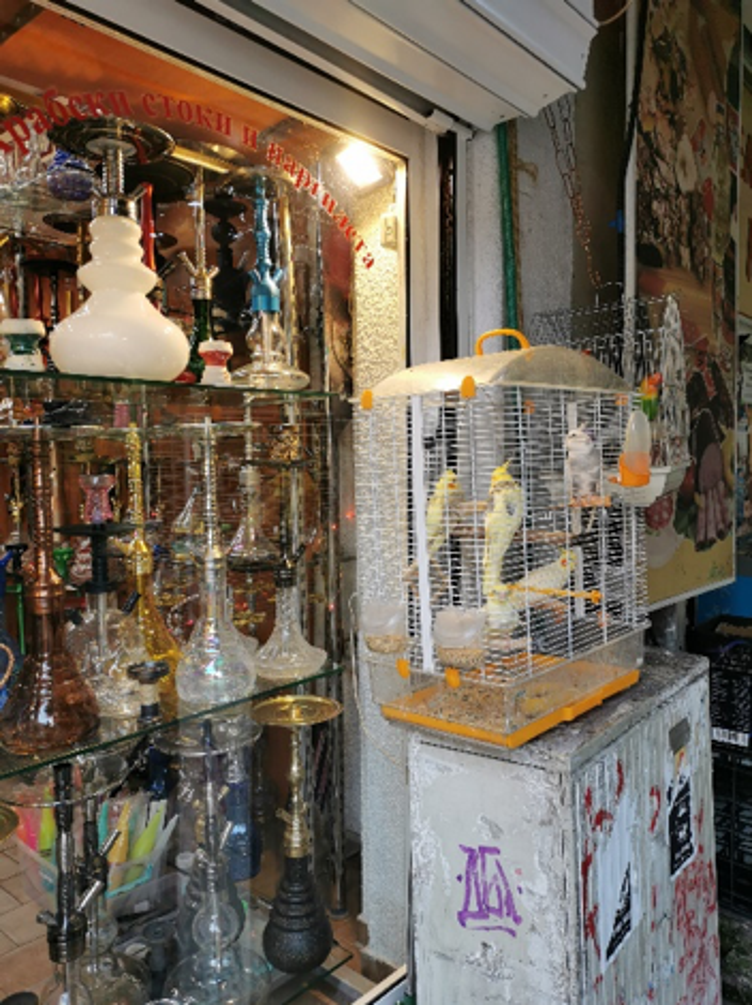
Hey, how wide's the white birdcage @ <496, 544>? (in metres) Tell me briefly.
0.47 m wide.

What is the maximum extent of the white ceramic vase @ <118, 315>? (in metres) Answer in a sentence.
I make the white ceramic vase @ <118, 315> about 0.23 m.

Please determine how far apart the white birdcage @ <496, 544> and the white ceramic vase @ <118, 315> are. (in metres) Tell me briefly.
Roughly 0.67 m in a straight line.

